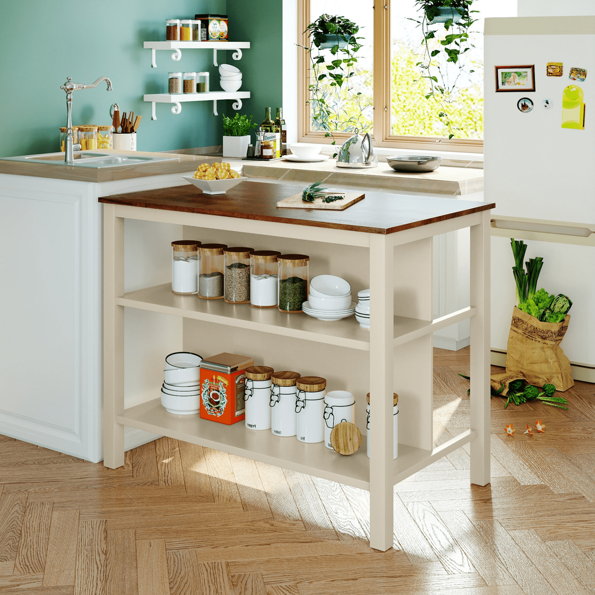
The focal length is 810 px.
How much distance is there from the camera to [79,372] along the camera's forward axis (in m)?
3.02

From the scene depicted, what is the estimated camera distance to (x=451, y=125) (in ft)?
16.3

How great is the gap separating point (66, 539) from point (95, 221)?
3.55 ft

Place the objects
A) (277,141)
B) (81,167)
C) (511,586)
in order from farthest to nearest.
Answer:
(277,141)
(81,167)
(511,586)

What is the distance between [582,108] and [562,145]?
0.60ft

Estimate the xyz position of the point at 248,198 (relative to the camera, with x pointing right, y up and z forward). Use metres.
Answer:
(-0.17, 0.34, 2.81)

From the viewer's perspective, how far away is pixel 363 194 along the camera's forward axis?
110 inches

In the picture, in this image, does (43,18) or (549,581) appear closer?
(549,581)

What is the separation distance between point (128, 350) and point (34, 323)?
39cm

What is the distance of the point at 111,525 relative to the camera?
2551mm

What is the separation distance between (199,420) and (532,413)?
4.93 feet

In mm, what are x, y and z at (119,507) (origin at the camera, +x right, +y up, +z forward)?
(-586, -691, 2670)

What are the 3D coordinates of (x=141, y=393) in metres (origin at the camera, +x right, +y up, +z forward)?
(-0.60, -0.37, 3.15)

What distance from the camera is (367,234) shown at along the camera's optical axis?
2254mm

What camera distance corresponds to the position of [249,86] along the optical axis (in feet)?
18.5

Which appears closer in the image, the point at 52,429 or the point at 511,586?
the point at 511,586

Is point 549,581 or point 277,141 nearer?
point 549,581

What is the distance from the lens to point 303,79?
5.62m

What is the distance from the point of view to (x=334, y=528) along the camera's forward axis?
2.55 metres

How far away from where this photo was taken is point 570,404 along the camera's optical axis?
3631mm

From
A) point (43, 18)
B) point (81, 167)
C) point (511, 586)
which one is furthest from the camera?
point (43, 18)

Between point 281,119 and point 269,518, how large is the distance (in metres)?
3.36

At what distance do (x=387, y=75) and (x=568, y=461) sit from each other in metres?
3.03
